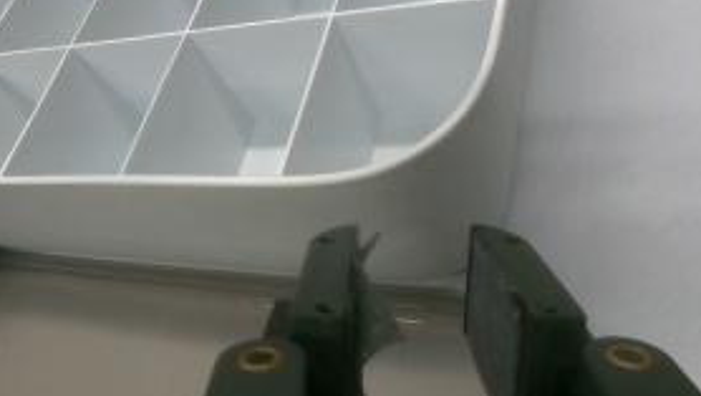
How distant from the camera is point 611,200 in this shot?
0.179 metres

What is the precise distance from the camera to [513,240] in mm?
95

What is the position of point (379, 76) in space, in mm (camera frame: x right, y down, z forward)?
(11, -44, 203)

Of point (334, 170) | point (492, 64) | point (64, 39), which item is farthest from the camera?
point (64, 39)

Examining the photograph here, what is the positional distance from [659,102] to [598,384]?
0.528 feet

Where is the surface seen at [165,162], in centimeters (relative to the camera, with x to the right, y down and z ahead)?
(-6.7, -1.2, 20.0)

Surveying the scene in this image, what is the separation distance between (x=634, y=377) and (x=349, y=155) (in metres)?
0.143

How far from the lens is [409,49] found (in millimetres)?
190

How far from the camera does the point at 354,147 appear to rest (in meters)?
0.200

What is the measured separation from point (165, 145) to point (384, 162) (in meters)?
0.109

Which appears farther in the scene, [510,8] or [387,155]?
[387,155]

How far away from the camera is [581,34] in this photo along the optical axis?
218 millimetres

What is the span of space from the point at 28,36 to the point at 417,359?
25.2 cm

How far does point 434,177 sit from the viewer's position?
0.130m

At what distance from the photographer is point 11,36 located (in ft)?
0.903

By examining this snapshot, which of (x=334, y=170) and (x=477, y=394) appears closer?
(x=477, y=394)

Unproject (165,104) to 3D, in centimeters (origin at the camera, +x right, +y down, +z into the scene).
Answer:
(-6.6, -3.3, 20.1)

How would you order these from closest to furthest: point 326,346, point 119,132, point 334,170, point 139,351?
point 326,346, point 334,170, point 139,351, point 119,132

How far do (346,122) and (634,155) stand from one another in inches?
3.89

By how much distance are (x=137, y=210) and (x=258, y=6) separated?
0.126 metres

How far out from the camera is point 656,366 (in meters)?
0.066

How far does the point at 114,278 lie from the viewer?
230 millimetres

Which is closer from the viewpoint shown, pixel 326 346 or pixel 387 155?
pixel 326 346
